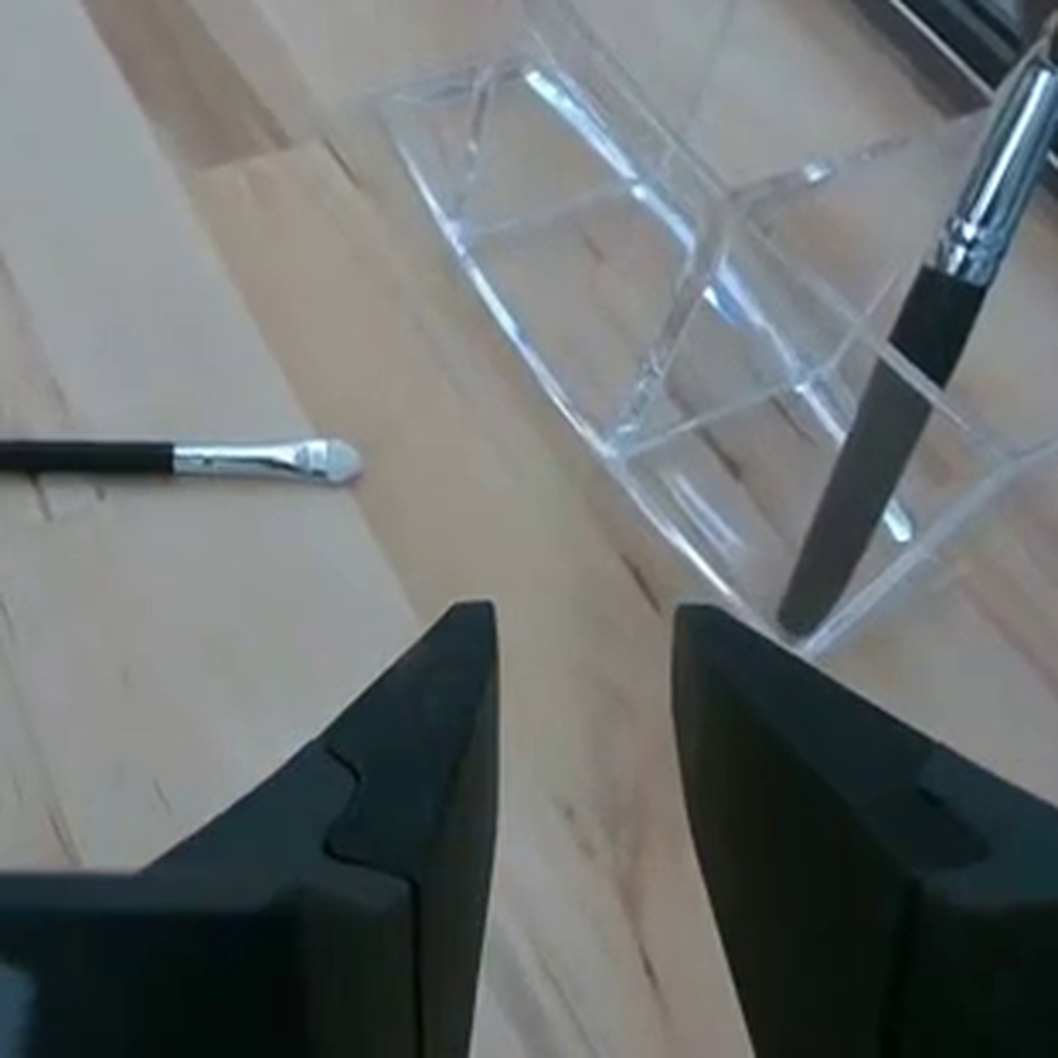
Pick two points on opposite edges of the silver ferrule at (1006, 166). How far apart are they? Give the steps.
Physical span ~ 3.1 cm
Endpoints: (962, 276), (1049, 62)
Span in the image = sqrt((1049 - 962)**2 + (276 - 62)**2) = 231 px
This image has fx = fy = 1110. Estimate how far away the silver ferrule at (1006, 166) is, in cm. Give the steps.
Distance = focal length * physical span / span in the image = 1110 * 3.1 / 231 = 14.9 cm
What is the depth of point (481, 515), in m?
0.225
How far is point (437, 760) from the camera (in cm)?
7.2
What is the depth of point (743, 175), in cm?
29.7
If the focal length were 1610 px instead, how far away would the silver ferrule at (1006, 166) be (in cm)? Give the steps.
Distance = focal length * physical span / span in the image = 1610 * 3.1 / 231 = 21.6 cm
